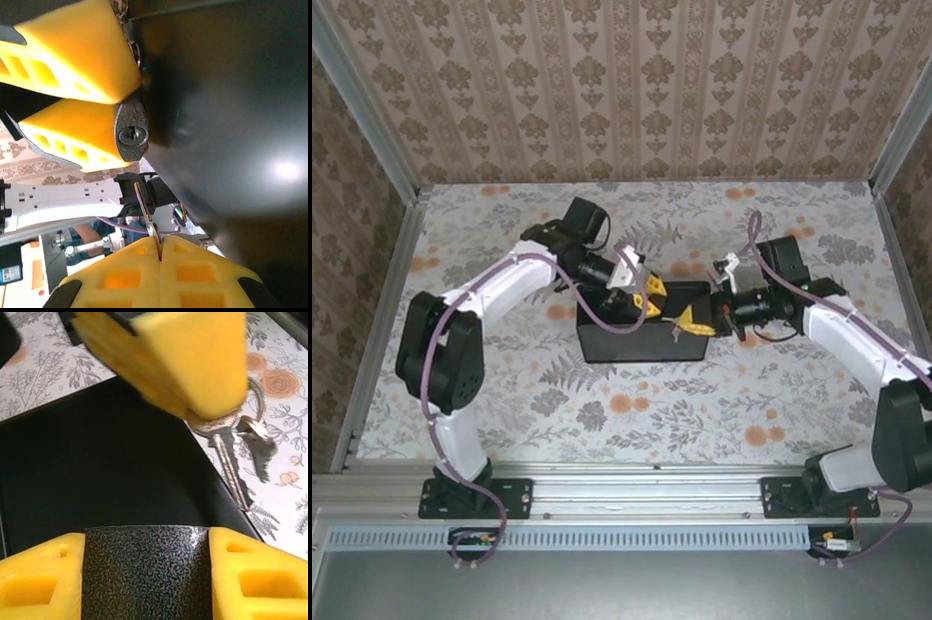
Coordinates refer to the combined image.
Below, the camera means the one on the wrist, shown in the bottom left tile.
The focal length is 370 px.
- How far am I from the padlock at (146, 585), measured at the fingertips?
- 0.014 metres
